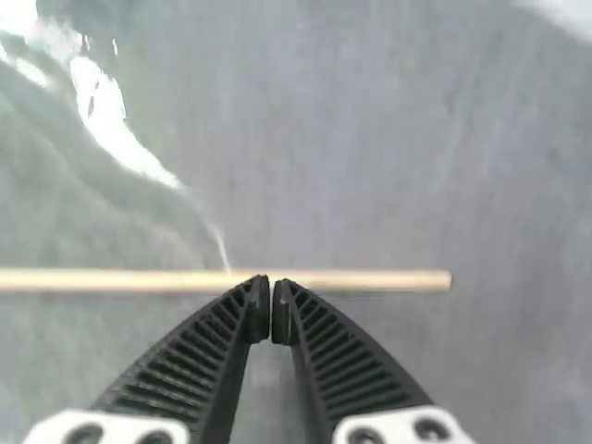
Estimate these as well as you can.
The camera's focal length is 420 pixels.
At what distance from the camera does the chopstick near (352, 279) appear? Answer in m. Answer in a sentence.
The estimated depth of the chopstick near (352, 279) from the camera is 0.161m.
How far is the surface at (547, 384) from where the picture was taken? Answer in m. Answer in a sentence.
In camera coordinates, the surface at (547, 384) has a depth of 0.150m.
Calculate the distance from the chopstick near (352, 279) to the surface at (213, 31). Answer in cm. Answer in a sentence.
The actual distance between the chopstick near (352, 279) and the surface at (213, 31) is close to 13.4cm.
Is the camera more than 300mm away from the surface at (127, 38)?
nope
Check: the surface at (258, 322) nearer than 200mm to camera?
yep
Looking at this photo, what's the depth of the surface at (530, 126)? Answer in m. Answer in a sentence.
Measured from the camera, the surface at (530, 126) is 0.188m away.
